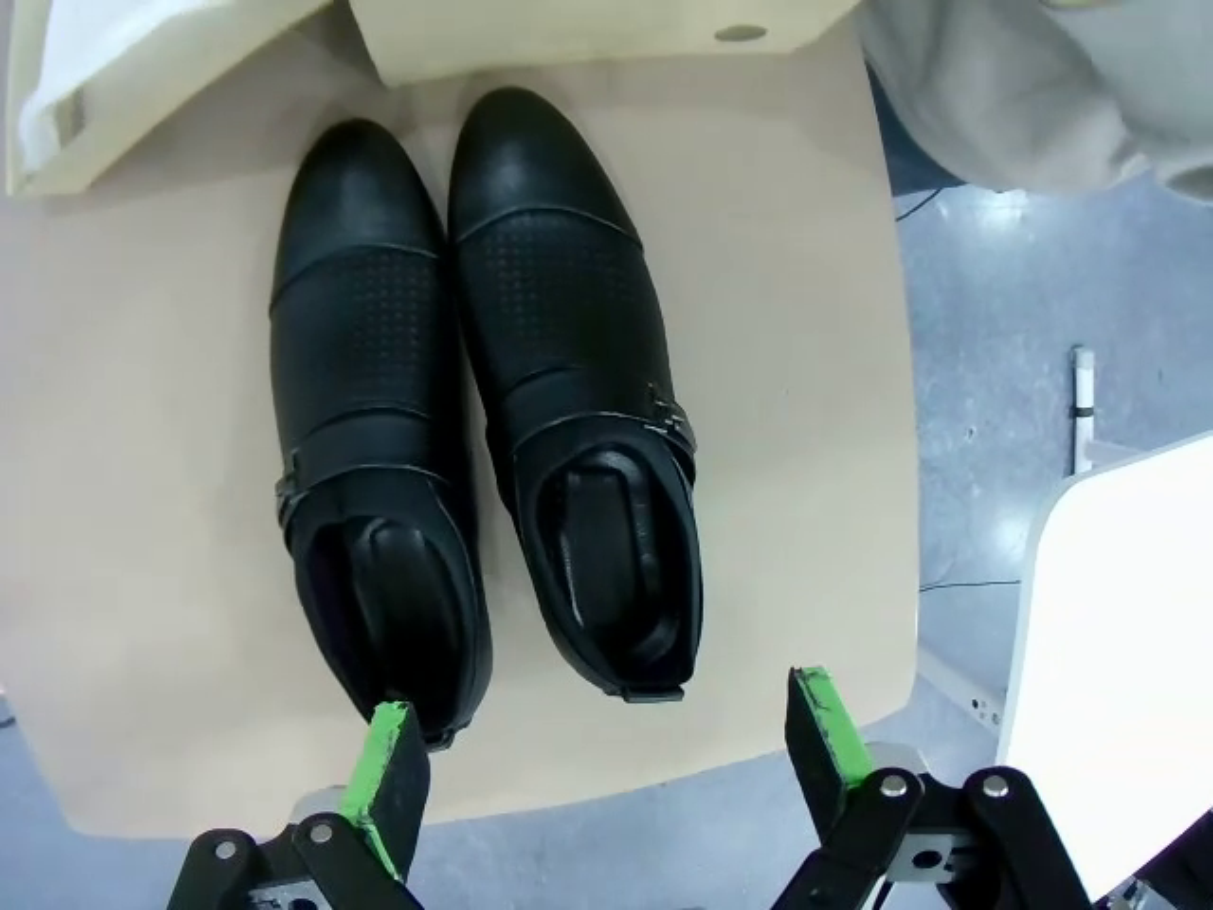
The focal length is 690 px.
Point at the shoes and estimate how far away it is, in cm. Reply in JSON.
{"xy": [569, 378], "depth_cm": 24.6}
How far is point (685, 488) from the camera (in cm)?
26.9
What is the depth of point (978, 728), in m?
1.56
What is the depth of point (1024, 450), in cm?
142.4
